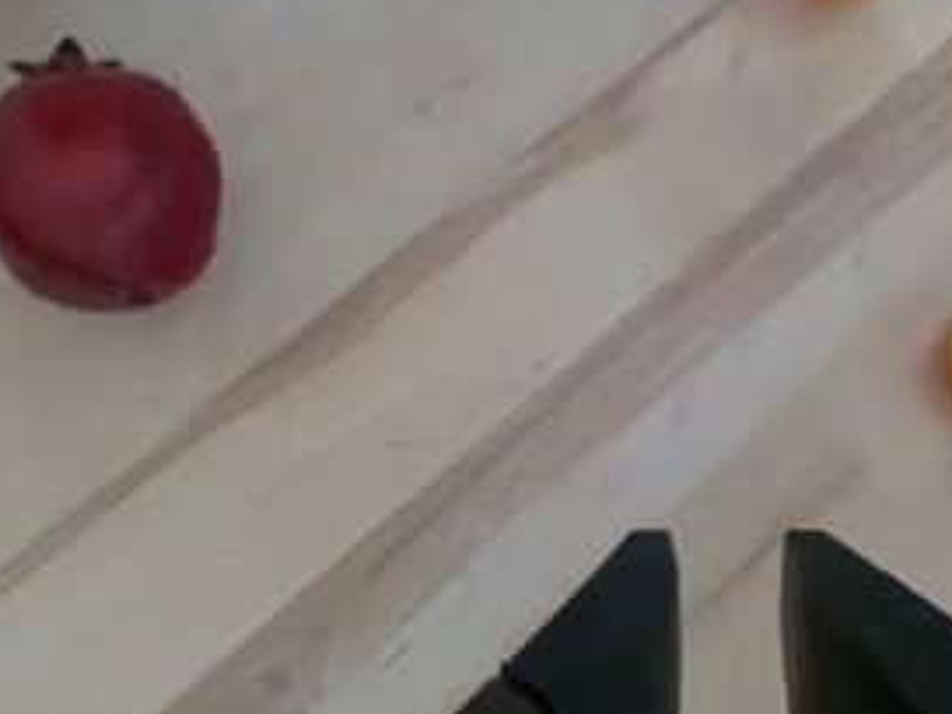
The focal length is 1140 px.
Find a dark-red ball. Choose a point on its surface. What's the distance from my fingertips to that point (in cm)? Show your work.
Where the fingertips would meet: pixel (722, 571), depth ≈ 11.0 cm
Dark-red ball: pixel (92, 176), depth ≈ 21.4 cm
Ahead = object depth − fingertip depth = 21.4 − 11.0 = 10.4 cm
Right of the fingertips ≈ -11.0 cm
Down from the fingertips ≈ -5.6 cm
Total distance = √(ahead² + right² + down²) = √(10.4² + (-11.0)² + (-5.6)²) = 16.1 cm
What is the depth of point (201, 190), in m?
0.226
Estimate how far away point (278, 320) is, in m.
0.266
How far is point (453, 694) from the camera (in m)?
0.283
